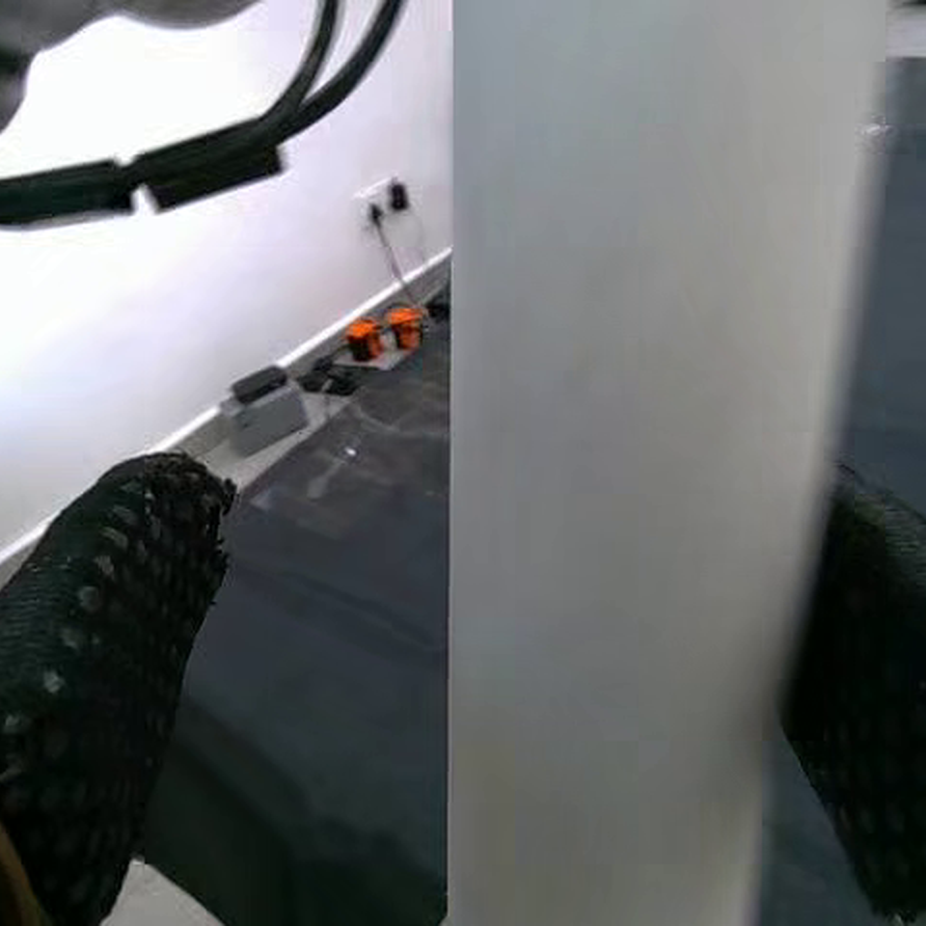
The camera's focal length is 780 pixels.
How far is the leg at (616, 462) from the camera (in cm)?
7.0
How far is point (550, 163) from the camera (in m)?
0.061
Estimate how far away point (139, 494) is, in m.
0.078
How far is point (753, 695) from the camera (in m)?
0.072
